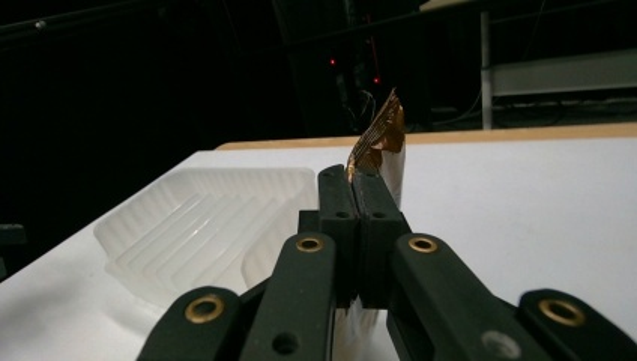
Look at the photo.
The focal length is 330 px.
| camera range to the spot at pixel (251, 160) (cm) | 61.8 |
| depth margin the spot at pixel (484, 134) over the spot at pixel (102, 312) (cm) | 11.4 |
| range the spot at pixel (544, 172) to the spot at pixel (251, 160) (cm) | 45.7 |
